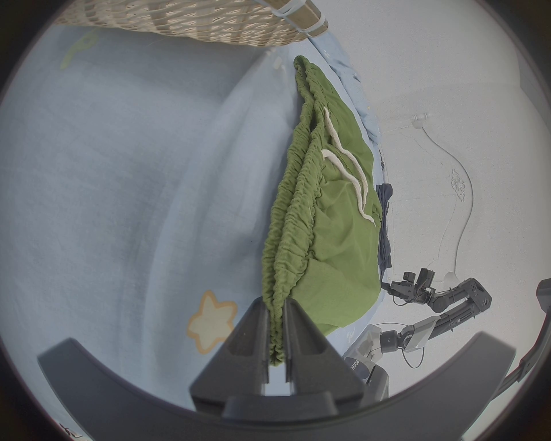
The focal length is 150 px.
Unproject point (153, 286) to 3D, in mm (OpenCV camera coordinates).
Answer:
(-55, 29, 51)

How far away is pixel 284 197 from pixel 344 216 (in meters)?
0.071

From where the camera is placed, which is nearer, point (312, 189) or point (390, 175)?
point (312, 189)

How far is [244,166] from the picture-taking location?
97 millimetres

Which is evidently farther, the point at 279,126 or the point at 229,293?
the point at 279,126

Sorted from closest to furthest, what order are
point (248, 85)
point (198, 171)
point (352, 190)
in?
point (198, 171)
point (248, 85)
point (352, 190)

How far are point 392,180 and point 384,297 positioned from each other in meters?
0.814

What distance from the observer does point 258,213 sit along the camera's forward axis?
0.103 meters

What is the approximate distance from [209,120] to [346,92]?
0.746 metres

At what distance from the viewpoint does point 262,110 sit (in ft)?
0.366

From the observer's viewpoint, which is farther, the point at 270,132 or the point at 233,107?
the point at 270,132

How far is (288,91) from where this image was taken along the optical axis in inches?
5.75

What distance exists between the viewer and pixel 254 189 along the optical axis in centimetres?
10.3

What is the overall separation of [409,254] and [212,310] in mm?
1102

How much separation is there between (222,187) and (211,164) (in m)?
0.015

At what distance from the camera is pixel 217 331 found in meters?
0.072

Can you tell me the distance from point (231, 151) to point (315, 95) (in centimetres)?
14.2

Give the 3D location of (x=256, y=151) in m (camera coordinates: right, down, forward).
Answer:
(-0.014, -0.052, 0.105)

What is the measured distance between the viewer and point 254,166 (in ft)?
0.340

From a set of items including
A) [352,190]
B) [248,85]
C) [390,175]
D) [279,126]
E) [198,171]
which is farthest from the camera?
[390,175]

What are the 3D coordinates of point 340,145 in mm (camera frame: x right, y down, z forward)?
(80, -93, 162)

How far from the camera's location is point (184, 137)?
2.65 inches

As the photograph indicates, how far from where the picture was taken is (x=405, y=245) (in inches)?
29.78
